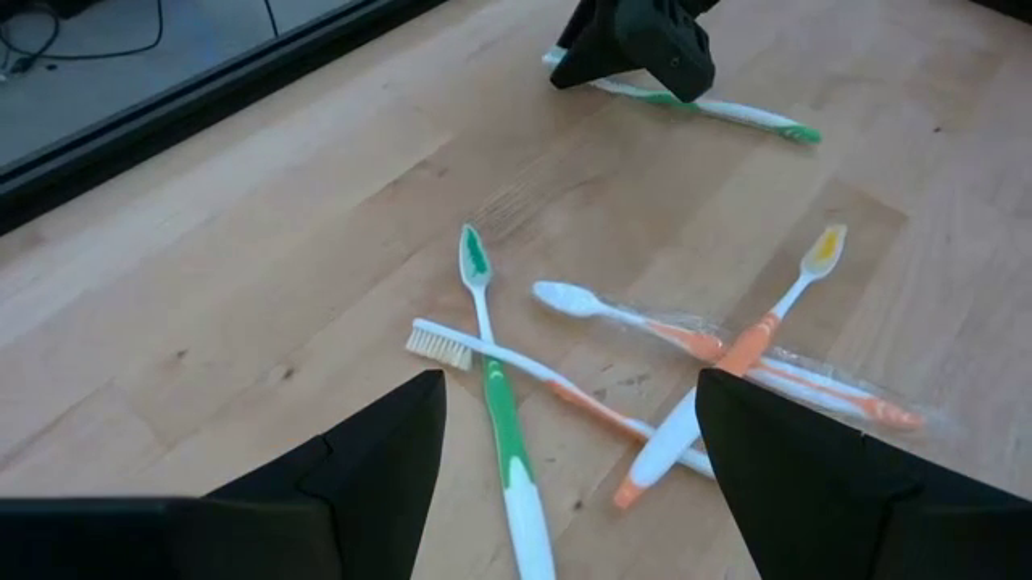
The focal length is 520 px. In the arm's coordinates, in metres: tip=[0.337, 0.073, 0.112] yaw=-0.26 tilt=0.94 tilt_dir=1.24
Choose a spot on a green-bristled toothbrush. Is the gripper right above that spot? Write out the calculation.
Green-bristled toothbrush: pixel (524, 509)
Spot straight below the gripper: (517, 504)
Gap right in the picture: about 0.003 m
Gap up in the picture: about -0.002 m
Picture right, in the arm's axes = (cos(yaw), sin(yaw)) = (cos(-0.26), sin(-0.26)) = (0.966, -0.257)
Picture up, in the arm's axes = (-sin(yaw), cos(yaw)) = (0.257, 0.966)
Move = gap right * picture right + gap up * picture up = 0.003 * (0.966, -0.257) + (-0.002) * (0.257, 0.966) = (0.002, -0.003) m
Target = tip + move = (0.337, 0.073) + (0.002, -0.003) = (0.339, 0.070) m
Length of the move = sqrt(0.002^2 + (-0.003)^2) = 0.004 m
Lined up (within 0.02 m)? 0.004 < 0.02, so yes
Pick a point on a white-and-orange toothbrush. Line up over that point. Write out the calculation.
White-and-orange toothbrush: pixel (439, 343)
Spot straight below the gripper: (517, 504)
Gap right in the picture: about -0.036 m
Gap up in the picture: about 0.071 m
Picture right, in the arm's axes = (cos(yaw), sin(yaw)) = (cos(-0.26), sin(-0.26)) = (0.966, -0.257)
Picture up, in the arm's axes = (-sin(yaw), cos(yaw)) = (0.257, 0.966)
Move = gap right * picture right + gap up * picture up = -0.036 * (0.966, -0.257) + 0.071 * (0.257, 0.966) = (-0.017, 0.078) m
Target = tip + move = (0.337, 0.073) + (-0.017, 0.078) = (0.320, 0.151) m
Length of the move = sqrt((-0.017)^2 + 0.078^2) = 0.080 m
Lined up before the move (within 0.02 m)? 0.080 >= 0.02, so no
